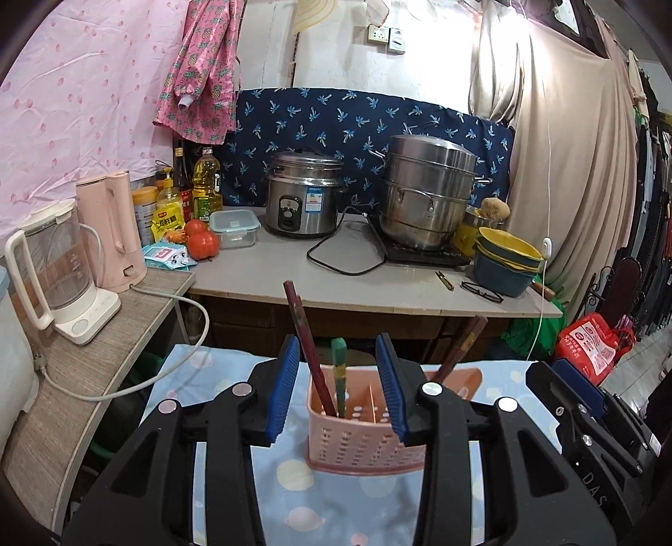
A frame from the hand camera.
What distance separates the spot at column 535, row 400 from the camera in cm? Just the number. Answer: 34.0
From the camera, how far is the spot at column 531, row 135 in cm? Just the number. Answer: 68.7
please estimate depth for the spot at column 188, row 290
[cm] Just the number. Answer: 50.8
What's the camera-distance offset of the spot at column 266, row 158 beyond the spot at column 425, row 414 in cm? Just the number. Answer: 87.1
